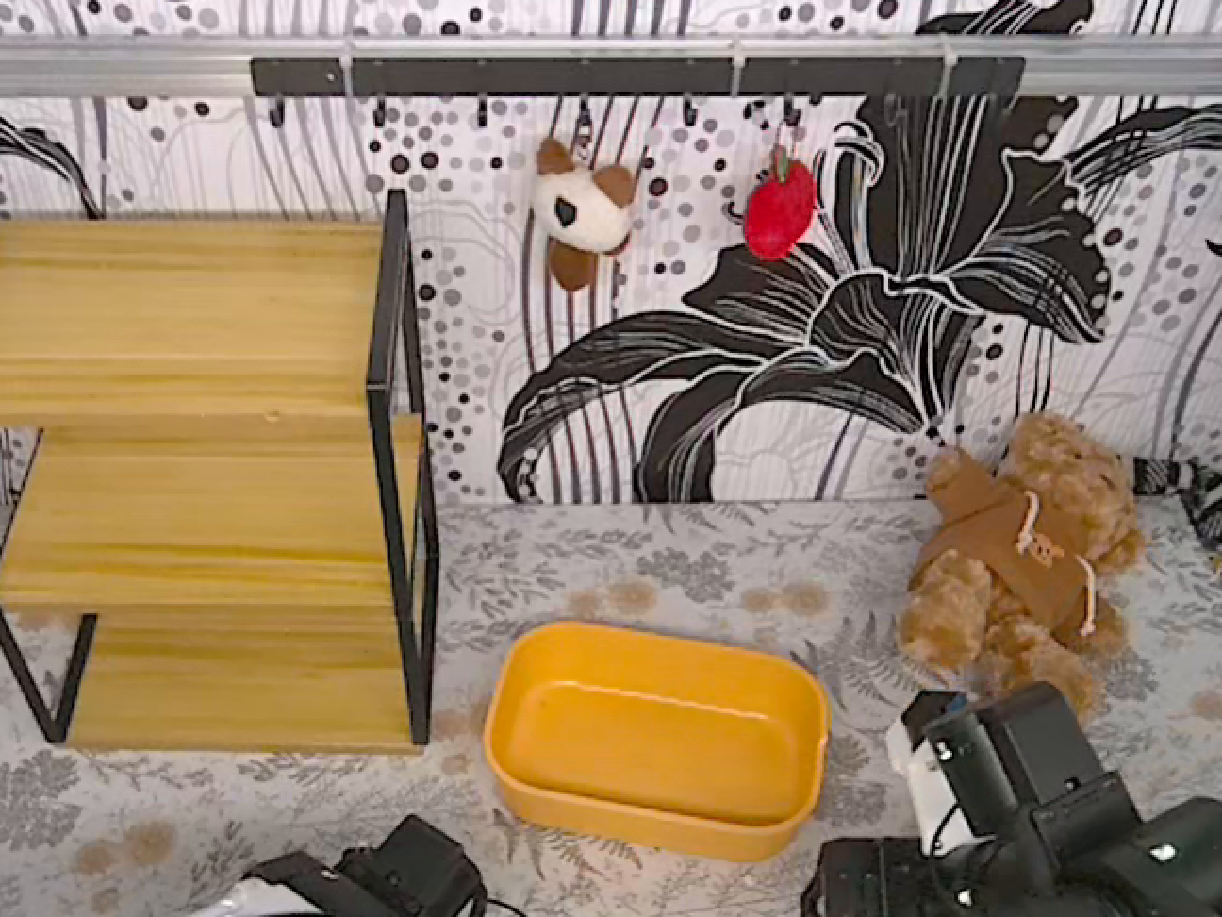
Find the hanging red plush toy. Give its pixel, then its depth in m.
(779, 204), 0.964 m
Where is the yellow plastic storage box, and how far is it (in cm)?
(676, 742), 109.7 cm
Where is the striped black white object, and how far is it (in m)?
(1215, 502), 1.233 m
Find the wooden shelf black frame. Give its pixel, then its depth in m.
(238, 517), 0.883 m
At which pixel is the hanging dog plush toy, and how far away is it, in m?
(585, 208), 0.958 m
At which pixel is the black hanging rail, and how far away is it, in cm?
(274, 76), 92.3 cm
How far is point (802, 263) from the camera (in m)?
1.089
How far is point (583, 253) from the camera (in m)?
0.991
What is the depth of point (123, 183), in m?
1.030
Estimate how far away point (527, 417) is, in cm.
120.7
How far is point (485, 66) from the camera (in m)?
0.921
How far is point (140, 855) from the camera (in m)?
1.020
